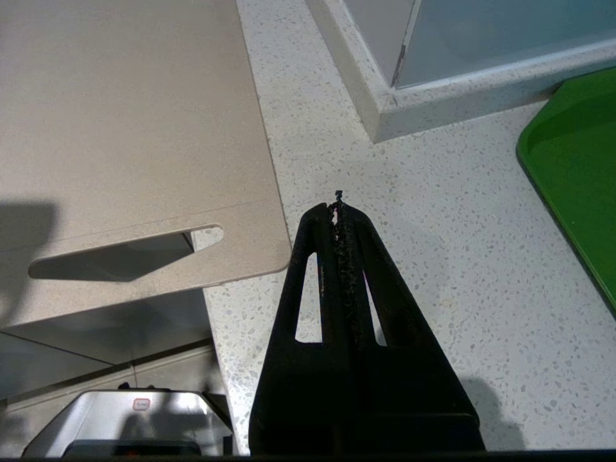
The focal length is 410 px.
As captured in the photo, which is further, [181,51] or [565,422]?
[181,51]

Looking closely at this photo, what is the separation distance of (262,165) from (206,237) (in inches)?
3.05

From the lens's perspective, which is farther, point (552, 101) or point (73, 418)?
point (73, 418)

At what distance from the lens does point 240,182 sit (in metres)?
0.330

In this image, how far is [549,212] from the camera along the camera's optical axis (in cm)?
33.4

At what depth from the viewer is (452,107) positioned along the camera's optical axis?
34.8cm

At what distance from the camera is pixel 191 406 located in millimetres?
829

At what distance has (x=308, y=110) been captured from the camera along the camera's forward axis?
375 millimetres

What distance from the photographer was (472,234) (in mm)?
323

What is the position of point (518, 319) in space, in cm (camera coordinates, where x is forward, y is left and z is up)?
(29.6, -14.9, -6.3)

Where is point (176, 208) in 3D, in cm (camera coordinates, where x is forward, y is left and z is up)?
(31.7, 10.3, 1.8)

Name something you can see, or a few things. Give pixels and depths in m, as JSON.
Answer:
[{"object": "board", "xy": [120, 147], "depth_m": 0.340}]

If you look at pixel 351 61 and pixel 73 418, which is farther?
pixel 73 418

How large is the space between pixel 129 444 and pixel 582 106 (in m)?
0.902

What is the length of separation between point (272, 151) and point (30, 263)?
20.6cm

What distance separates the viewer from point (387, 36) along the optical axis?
312 millimetres

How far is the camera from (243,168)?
0.337 meters

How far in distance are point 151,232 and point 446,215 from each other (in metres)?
0.231
